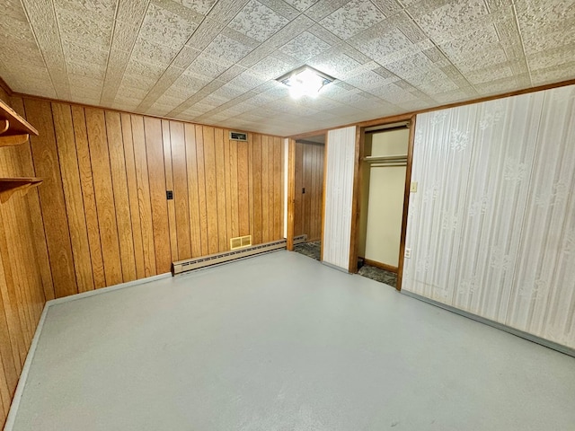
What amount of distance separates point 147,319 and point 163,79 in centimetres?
224

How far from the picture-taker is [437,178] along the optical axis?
8.46ft

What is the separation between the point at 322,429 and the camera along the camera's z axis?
131 centimetres

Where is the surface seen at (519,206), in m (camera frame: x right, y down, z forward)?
(2.09, -0.08, 2.08)

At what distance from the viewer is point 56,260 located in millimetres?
2551

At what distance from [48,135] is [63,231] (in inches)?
40.3

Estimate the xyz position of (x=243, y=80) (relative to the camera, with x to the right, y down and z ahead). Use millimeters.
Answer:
(-353, -1097, 1874)

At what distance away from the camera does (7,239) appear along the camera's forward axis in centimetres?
164

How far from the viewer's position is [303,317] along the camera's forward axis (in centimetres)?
238

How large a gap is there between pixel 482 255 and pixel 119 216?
13.5 feet

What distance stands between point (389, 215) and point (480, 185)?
1.43 metres

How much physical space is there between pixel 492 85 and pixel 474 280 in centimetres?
182

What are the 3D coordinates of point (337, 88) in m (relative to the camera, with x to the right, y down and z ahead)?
(0.43, -1.10, 2.00)

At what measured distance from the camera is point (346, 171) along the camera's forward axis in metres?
3.47

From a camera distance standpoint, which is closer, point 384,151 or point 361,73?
point 361,73

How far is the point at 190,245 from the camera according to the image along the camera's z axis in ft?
11.6

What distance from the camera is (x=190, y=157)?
3377 millimetres

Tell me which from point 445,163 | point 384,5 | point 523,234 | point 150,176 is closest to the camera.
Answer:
point 384,5

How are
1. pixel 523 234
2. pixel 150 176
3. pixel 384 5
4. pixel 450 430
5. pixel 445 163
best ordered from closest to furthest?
pixel 384 5
pixel 450 430
pixel 523 234
pixel 445 163
pixel 150 176

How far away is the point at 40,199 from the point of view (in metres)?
2.42

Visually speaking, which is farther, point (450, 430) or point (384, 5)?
point (450, 430)

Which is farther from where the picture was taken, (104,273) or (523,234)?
(104,273)

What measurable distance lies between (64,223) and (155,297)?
1292mm
